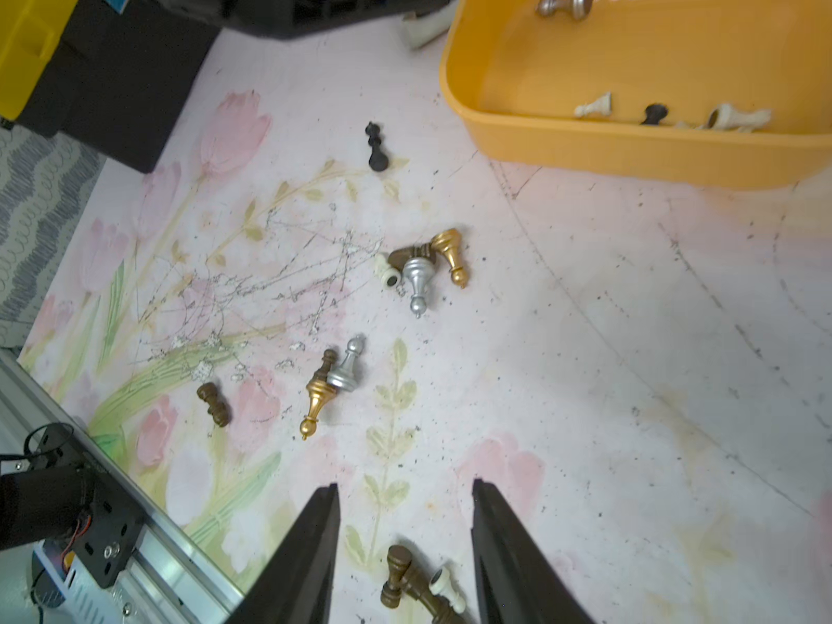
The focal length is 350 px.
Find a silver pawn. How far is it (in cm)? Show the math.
Pixel: (340, 375)
Endpoints: (341, 389), (349, 340)
Span in pixels = sqrt((349 - 341)**2 + (389 - 340)**2) = 50 px
Physical span ~ 3.8 cm
Distance from the camera = focal length * physical span / span in pixels = 350 * 3.8 / 50 = 26.6 cm
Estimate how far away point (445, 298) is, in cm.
27.7
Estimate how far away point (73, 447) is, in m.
0.392
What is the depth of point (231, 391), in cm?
33.8
